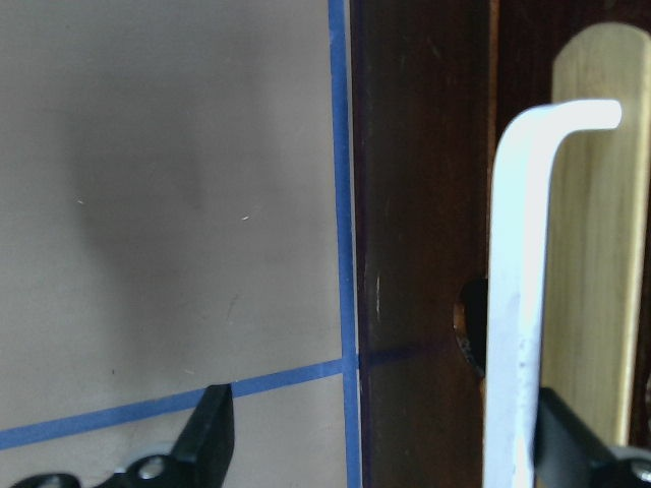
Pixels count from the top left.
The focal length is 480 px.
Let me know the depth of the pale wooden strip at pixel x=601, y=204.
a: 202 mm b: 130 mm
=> b
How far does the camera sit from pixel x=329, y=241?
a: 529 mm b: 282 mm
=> b
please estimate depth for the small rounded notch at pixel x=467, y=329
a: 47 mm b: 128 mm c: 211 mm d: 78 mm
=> c
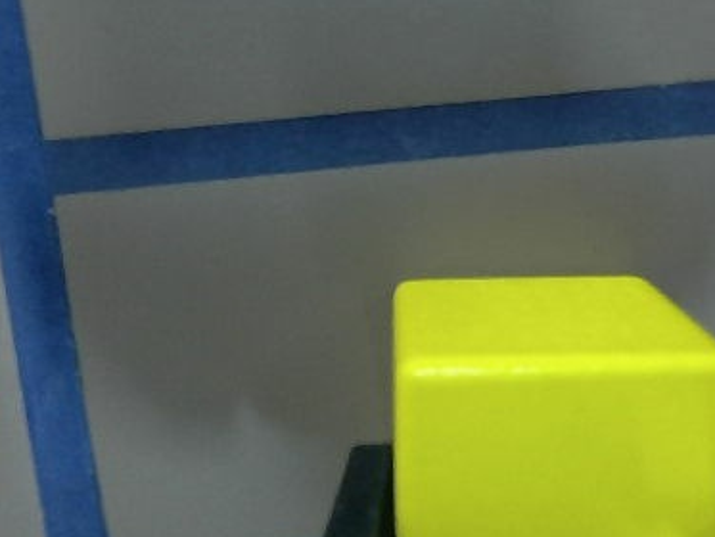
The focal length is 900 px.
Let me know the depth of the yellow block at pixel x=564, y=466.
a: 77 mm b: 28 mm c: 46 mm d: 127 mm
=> d
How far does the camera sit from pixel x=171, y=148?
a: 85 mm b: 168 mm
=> b
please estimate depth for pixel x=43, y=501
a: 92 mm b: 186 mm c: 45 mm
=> b
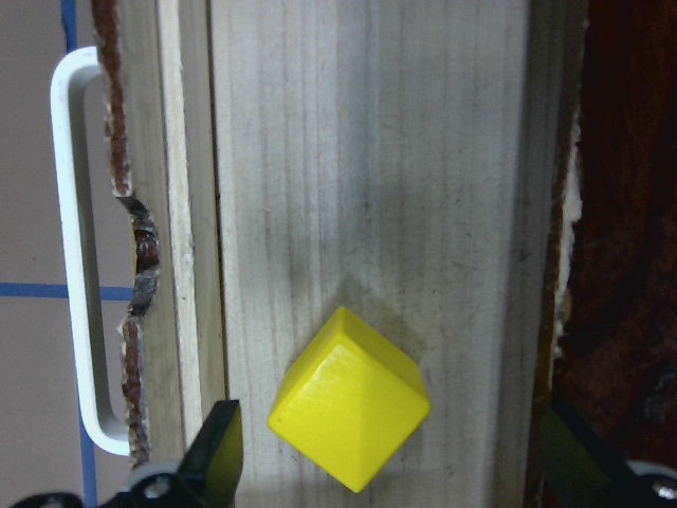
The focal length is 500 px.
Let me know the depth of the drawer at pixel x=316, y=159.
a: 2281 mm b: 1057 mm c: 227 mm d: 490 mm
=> c
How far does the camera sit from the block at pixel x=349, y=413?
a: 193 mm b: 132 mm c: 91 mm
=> a
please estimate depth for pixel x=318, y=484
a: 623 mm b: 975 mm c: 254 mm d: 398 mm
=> c
